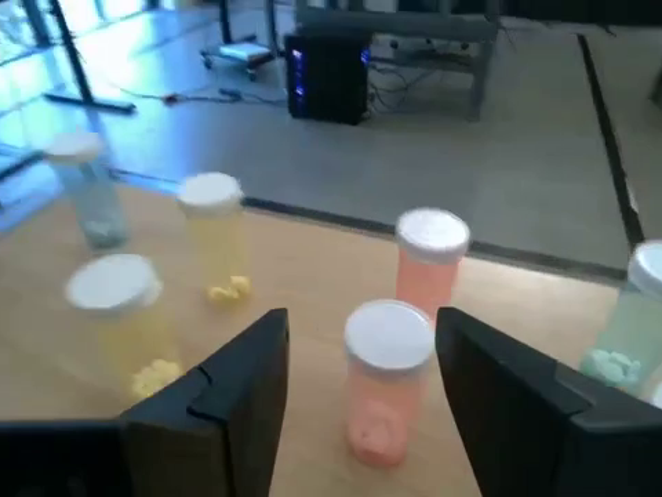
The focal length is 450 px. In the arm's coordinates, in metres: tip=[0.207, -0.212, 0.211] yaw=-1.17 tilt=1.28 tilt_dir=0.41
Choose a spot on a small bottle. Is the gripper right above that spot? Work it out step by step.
Small bottle: pixel (390, 337)
Where the gripper would land: (369, 375)
Gap right in the picture ≈ 0.007 m
Gap up in the picture ≈ 0.010 m
Picture right, in the arm's axes = (cos(yaw), sin(yaw)) = (cos(-1.17), sin(-1.17)) = (0.390, -0.921)
Picture up, in the arm's axes = (-sin(yaw), cos(yaw)) = (0.921, 0.390)
Move = gap right × picture right + gap up × picture up = 0.007 × (0.390, -0.921) + 0.010 × (0.921, 0.390) = (0.012, -0.003) m
Goal = tip + move = (0.207, -0.212) + (0.012, -0.003) = (0.219, -0.215) m
Length of the move = √(0.012² + (-0.003)²) = 0.012 m
Lined up (within 0.02 m)? 0.012 < 0.02, so yes
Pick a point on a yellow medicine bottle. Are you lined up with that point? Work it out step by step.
Yellow medicine bottle: pixel (115, 287)
Where the gripper would land: (369, 375)
Gap right in the picture ≈ -0.080 m
Gap up in the picture ≈ 0.031 m
Picture right, in the arm's axes = (cos(yaw), sin(yaw)) = (cos(-1.17), sin(-1.17)) = (0.390, -0.921)
Picture up, in the arm's axes = (-sin(yaw), cos(yaw)) = (0.921, 0.390)
Move = gap right × picture right + gap up × picture up = -0.080 × (0.390, -0.921) + 0.031 × (0.921, 0.390) = (-0.003, 0.086) m
Goal = tip + move = (0.207, -0.212) + (-0.003, 0.086) = (0.204, -0.126) m
Length of the move = √((-0.003)² + 0.086²) = 0.086 m
Lined up (within 0.02 m)? 0.086 ≥ 0.02, so no
